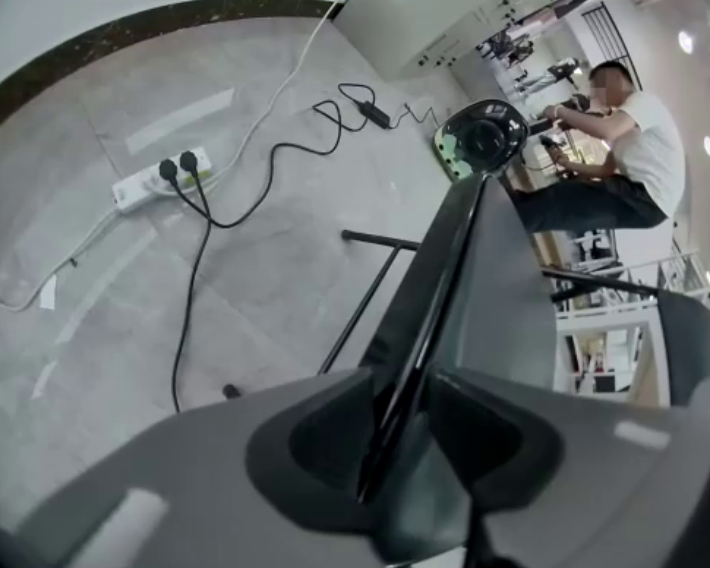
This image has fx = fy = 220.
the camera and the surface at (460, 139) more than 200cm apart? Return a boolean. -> false
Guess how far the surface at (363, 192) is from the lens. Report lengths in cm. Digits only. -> 62.7
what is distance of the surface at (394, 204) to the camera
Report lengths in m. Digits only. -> 0.691
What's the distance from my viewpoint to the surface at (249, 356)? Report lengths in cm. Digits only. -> 43.8
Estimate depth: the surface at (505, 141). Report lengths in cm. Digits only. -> 63.6
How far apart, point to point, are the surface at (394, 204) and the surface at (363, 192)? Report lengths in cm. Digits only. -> 12.4
